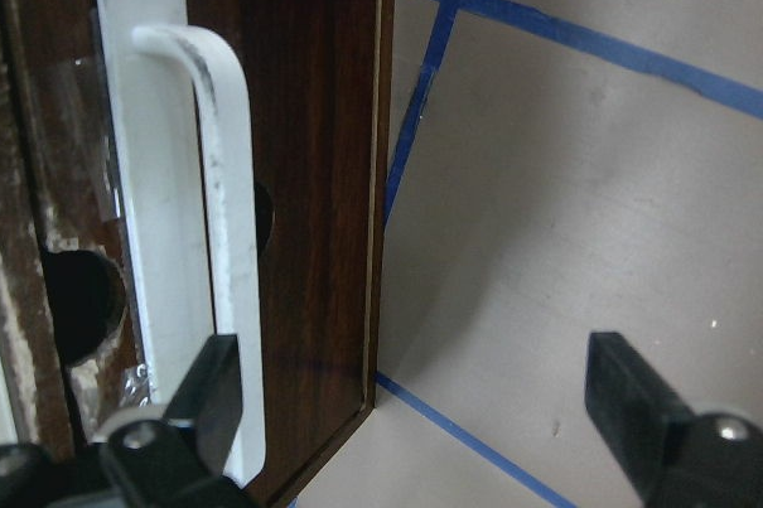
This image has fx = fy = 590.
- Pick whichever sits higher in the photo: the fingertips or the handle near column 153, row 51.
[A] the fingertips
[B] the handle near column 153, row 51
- [B]
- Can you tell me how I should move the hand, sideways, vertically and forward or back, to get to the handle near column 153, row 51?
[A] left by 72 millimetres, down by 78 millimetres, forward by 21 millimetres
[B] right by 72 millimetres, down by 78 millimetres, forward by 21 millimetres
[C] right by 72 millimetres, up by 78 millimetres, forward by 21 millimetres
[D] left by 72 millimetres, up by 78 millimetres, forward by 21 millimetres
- [D]
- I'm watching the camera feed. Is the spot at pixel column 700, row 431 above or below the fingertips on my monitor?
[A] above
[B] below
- [B]
